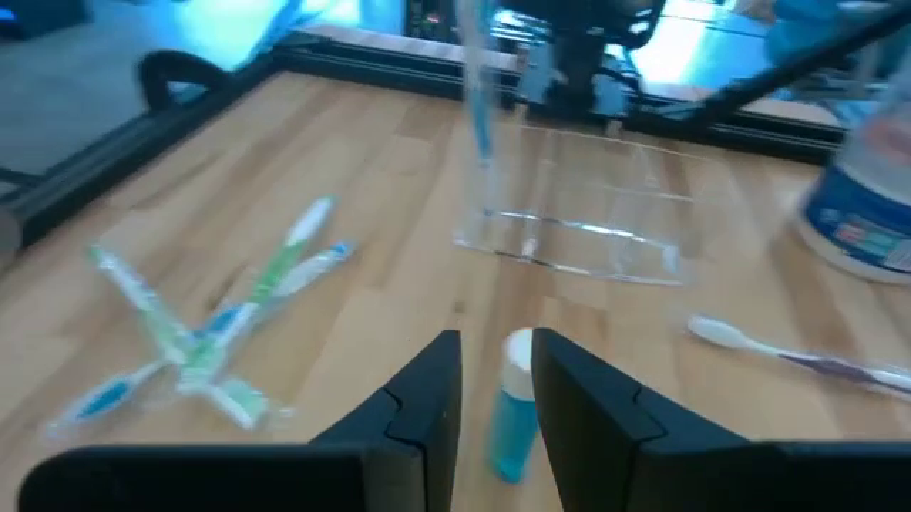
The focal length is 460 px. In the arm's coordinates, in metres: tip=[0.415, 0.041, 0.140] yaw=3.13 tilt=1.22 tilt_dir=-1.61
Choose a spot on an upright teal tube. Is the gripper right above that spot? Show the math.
Upright teal tube: pixel (514, 413)
Spot straight below the gripper: below the image
Error right in the image ≈ 0.021 m
Error up in the image ≈ 0.035 m
Image right, in the arm's axes = (cos(yaw), sin(yaw)) = (cos(3.13), sin(3.13)) = (-1.000, 0.012)
Image up, in the arm's axes = (-sin(yaw), cos(yaw)) = (-0.012, -1.000)
Move = error right * image right + error up * image up = 0.021 * (-1.000, 0.012) + 0.035 * (-0.012, -1.000) = (-0.021, -0.035) m
New position = tip + move = (0.415, 0.041) + (-0.021, -0.035) = (0.394, 0.006) m
Length of the move = sqrt((-0.021)^2 + (-0.035)^2) = 0.041 m
Lined up (within 0.02 m)? 0.041 >= 0.02, so no
